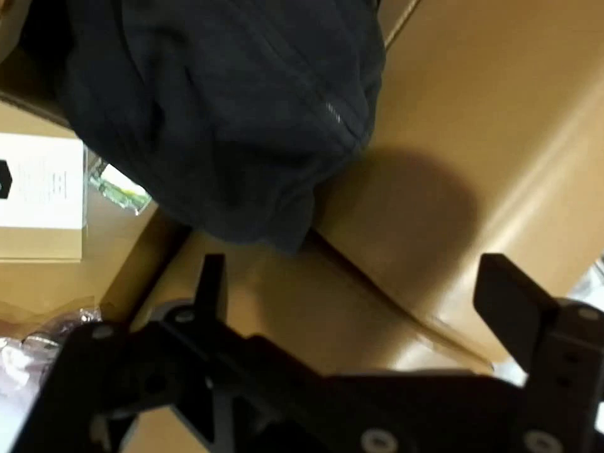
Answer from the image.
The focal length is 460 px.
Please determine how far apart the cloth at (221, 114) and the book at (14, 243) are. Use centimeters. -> ~40.4 cm
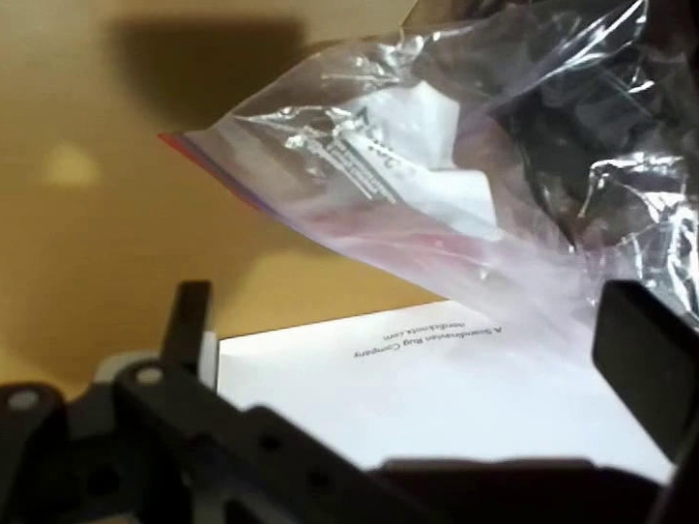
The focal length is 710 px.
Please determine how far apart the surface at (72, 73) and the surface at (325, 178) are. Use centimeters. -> ~16.3 cm
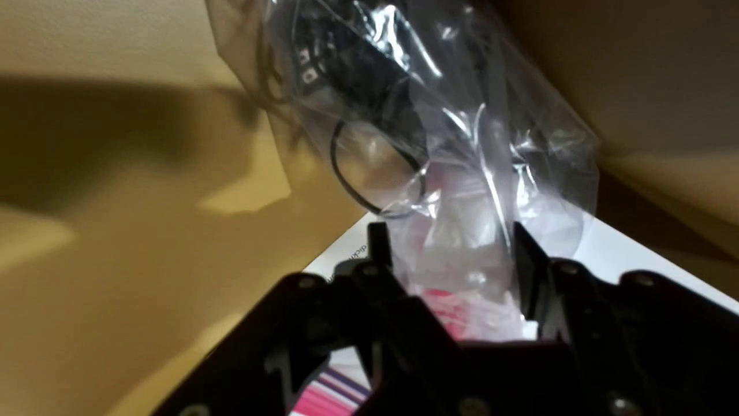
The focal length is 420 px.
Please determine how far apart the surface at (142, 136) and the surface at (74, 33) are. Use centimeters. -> ~5.0 cm
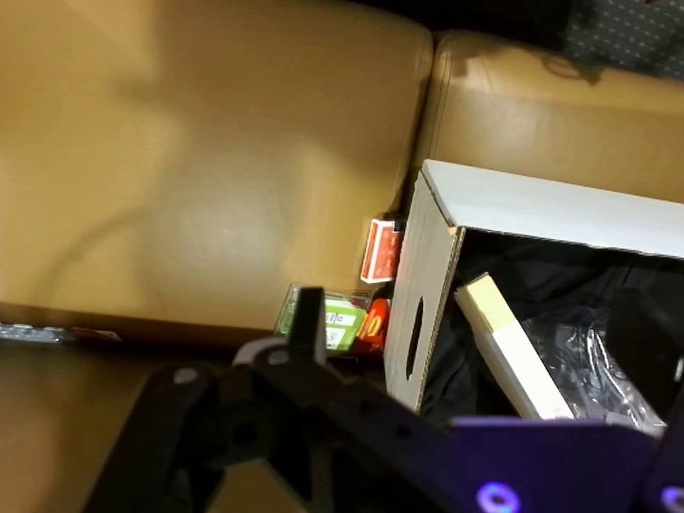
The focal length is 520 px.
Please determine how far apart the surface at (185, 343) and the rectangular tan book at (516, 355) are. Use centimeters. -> ~47.5 cm
